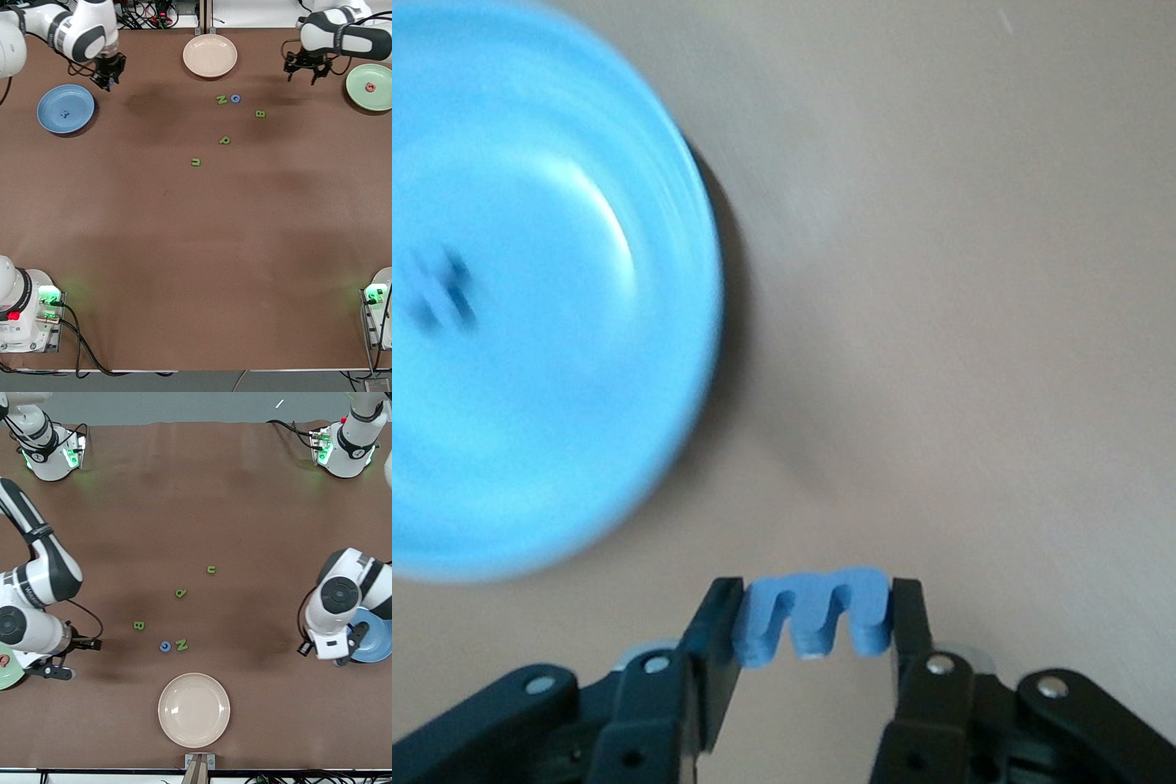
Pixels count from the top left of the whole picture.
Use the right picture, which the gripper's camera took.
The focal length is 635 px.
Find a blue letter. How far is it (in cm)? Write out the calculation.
Position in the image: (813, 609)
Edges: (737, 625), (888, 608)
Apparent span = sqrt((888 - 737)^2 + (625 - 608)^2) = 152 px
Real span: about 3.4 cm
Depth = focal length * real span / apparent span = 635 * 3.4 / 152 = 14.2 cm
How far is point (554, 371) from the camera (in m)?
0.231
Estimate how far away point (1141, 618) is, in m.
0.226
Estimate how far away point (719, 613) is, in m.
0.140
